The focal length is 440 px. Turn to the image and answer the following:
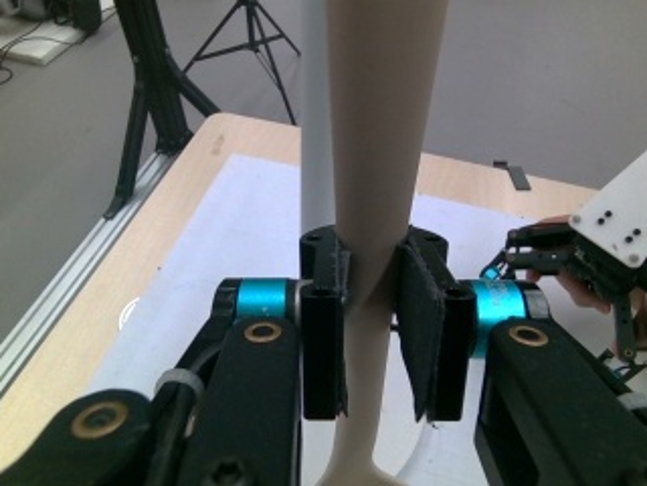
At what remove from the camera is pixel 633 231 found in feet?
0.972

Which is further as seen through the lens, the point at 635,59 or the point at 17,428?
the point at 635,59

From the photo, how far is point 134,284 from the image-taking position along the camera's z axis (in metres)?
0.469

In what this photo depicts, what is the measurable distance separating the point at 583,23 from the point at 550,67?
0.527m

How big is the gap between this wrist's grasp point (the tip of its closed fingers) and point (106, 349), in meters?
0.388

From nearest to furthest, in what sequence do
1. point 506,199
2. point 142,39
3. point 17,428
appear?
1. point 17,428
2. point 506,199
3. point 142,39

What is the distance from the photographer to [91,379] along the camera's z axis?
38.9 cm

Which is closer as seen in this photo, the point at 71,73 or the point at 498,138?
the point at 498,138

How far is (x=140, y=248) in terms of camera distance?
500 mm

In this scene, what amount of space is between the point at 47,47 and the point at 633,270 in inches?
85.73

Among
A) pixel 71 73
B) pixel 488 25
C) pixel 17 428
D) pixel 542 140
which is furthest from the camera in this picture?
pixel 488 25

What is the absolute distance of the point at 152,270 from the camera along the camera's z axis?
480mm

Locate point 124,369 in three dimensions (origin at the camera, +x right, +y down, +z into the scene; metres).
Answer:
(-0.180, 0.114, 0.396)

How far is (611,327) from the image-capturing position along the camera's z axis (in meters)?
0.443

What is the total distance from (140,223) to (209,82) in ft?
4.616

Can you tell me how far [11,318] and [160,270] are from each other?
3.024 ft

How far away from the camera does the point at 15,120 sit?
5.202 ft

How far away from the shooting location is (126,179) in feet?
4.360

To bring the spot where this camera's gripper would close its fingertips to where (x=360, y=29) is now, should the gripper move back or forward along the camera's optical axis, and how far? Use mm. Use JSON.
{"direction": "back", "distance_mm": 46}

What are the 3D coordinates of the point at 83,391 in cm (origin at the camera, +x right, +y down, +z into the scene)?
(-20.8, 12.9, 38.1)

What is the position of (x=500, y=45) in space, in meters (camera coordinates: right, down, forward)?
(0.811, -0.903, 1.993)

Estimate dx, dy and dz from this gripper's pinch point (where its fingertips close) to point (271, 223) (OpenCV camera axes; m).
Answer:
(-0.070, -0.030, 0.396)

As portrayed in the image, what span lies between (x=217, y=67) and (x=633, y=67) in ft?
5.980

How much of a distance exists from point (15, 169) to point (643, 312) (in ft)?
5.585

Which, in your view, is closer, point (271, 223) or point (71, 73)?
point (271, 223)

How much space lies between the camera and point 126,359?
403 mm

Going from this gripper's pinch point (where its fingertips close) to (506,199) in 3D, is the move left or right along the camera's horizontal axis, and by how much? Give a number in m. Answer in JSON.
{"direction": "right", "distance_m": 0.227}
